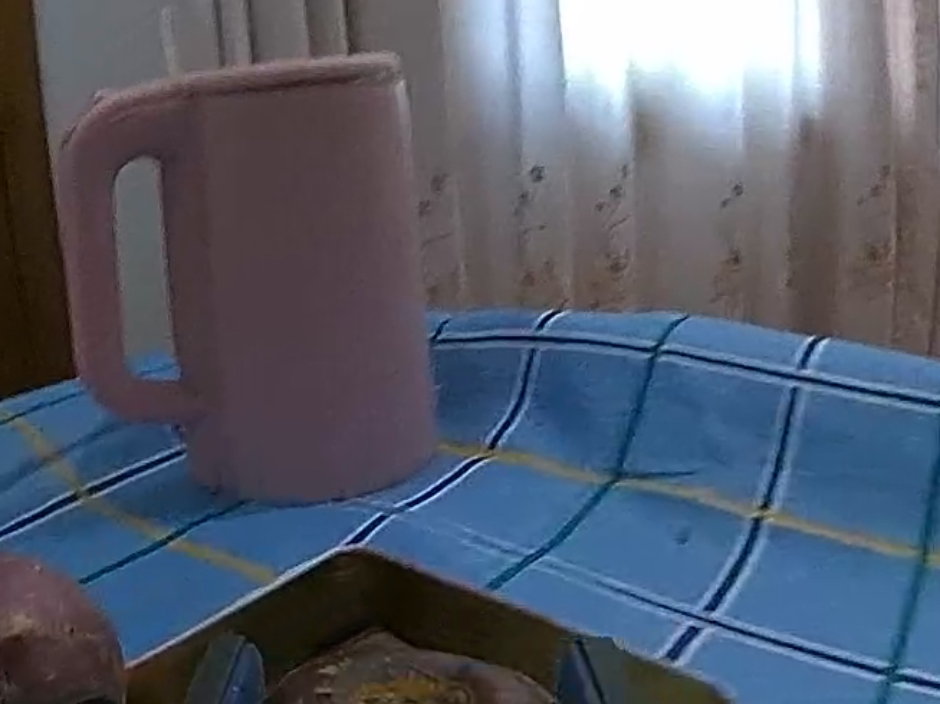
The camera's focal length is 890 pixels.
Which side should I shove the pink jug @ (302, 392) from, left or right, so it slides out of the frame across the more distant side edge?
left
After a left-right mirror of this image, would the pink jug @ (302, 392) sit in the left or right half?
right
